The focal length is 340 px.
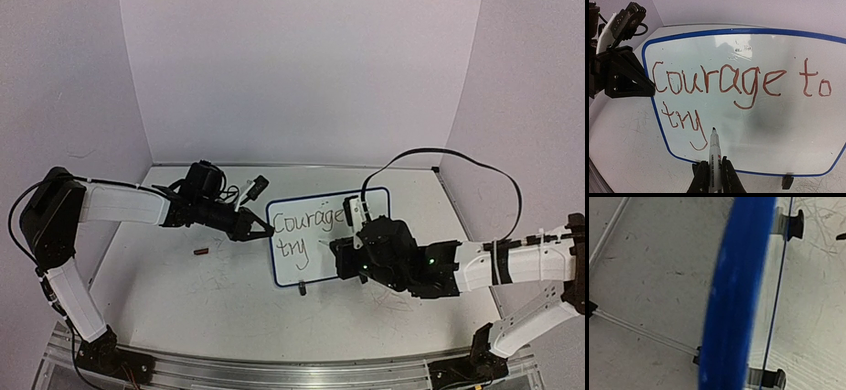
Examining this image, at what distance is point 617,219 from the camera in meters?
0.26

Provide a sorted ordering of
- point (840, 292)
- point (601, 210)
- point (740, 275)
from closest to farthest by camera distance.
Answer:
point (740, 275)
point (601, 210)
point (840, 292)

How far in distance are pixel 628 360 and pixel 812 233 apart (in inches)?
9.77

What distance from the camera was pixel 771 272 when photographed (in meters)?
0.32

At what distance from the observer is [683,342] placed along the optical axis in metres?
0.25

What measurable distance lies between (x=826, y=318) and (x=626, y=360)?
0.20 m

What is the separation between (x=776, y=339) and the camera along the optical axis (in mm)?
289

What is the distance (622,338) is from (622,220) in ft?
0.32

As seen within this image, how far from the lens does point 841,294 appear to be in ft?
1.15

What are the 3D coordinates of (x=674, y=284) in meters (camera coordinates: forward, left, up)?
(0.264, 0.034, 0.007)

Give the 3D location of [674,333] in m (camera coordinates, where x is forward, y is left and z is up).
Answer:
(0.249, 0.032, -0.030)

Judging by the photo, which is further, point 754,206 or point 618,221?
point 618,221

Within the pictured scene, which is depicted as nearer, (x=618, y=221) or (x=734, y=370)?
(x=734, y=370)

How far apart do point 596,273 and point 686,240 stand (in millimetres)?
85

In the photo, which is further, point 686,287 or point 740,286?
point 686,287

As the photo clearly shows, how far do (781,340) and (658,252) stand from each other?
0.13m

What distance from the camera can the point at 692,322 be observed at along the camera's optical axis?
25.9 cm

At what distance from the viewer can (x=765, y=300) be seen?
0.30m

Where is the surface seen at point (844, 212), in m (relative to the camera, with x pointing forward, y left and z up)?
(0.414, -0.169, 0.106)

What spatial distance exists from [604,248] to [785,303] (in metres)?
0.17

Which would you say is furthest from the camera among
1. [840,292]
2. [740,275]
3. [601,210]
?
[840,292]

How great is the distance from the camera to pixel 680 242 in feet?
0.92

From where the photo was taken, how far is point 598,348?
219 mm
